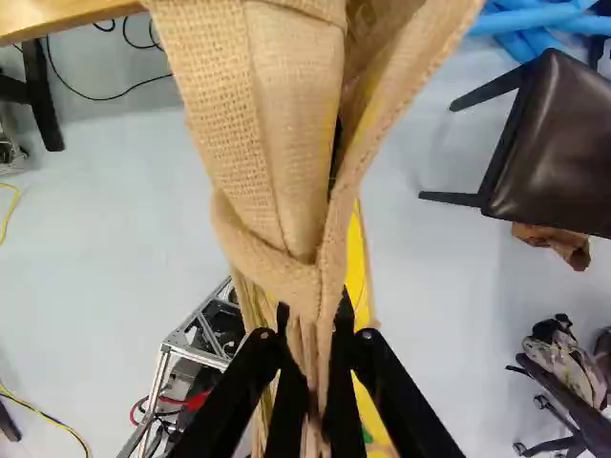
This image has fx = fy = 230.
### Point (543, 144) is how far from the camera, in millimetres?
575 mm

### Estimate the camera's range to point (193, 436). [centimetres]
8.1 cm

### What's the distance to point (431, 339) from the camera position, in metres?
1.202 m

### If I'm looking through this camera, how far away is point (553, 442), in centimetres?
130.0 cm

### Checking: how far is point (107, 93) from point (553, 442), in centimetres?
299.8 cm

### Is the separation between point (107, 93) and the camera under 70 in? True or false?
true

